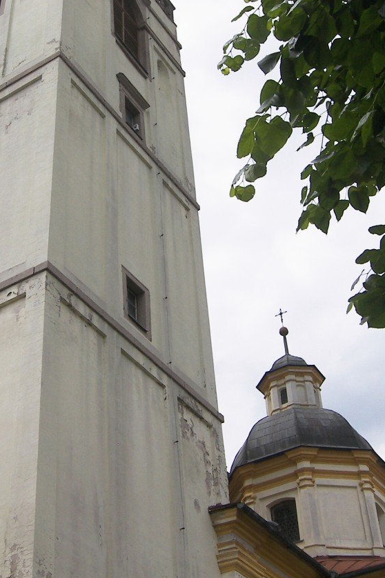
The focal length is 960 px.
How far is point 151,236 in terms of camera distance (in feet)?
52.0

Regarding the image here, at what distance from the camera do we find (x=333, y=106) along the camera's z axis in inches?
222

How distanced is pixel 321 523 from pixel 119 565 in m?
13.0

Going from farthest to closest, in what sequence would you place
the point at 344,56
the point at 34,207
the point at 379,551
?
the point at 379,551 → the point at 34,207 → the point at 344,56

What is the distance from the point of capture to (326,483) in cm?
2395

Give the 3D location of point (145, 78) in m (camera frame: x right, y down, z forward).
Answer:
(-0.92, -4.19, 18.84)

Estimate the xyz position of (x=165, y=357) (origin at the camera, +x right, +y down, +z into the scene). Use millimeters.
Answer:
(-402, 1025, 14387)

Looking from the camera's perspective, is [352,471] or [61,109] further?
[352,471]

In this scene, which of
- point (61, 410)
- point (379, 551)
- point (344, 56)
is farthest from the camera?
point (379, 551)

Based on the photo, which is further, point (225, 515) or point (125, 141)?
point (125, 141)

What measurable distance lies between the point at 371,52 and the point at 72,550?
699 centimetres

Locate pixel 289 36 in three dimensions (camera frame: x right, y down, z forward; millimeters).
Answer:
(526, -1371, 5189)

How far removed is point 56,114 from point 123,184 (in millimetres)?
1867

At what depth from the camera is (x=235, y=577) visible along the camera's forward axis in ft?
43.8

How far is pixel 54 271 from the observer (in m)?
12.2

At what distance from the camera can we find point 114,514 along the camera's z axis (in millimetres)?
11265

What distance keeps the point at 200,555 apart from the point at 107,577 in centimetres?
253

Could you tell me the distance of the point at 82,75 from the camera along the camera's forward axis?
1581 centimetres

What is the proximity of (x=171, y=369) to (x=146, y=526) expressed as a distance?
9.69 feet

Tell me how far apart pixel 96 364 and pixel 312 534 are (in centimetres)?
1233

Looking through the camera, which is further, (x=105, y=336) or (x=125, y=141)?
(x=125, y=141)

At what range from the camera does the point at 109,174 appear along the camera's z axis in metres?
15.1

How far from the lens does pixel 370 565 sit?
1844 cm
